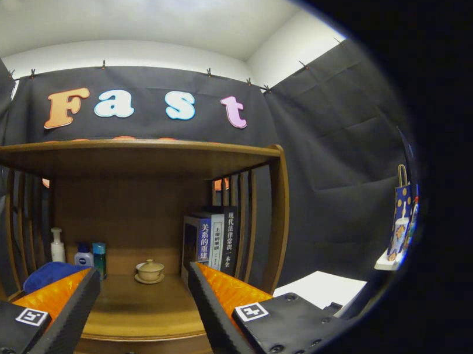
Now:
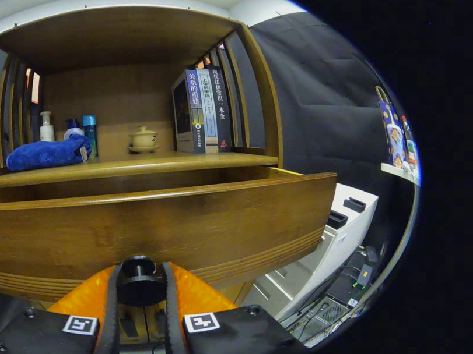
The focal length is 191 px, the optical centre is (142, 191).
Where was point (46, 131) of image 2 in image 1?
[57, 250]
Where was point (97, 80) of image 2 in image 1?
[108, 197]
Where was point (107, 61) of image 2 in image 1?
[120, 177]
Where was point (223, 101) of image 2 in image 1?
[232, 248]
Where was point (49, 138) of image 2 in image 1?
[60, 258]
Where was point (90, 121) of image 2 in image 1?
[100, 250]
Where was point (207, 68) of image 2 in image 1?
[224, 212]
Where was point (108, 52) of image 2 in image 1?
[121, 174]
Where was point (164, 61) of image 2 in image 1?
[180, 178]
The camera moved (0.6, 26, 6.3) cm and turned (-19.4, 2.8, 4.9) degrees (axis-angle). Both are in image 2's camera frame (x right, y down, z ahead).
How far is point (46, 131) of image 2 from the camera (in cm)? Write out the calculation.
Same point in image 1: (57, 250)
Lens distortion: too large to triangulate
Estimated depth ≈ 51.5 cm
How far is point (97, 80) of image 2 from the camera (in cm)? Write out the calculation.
Same point in image 1: (108, 197)
Lens distortion: too large to triangulate
Estimated depth ≈ 53.1 cm
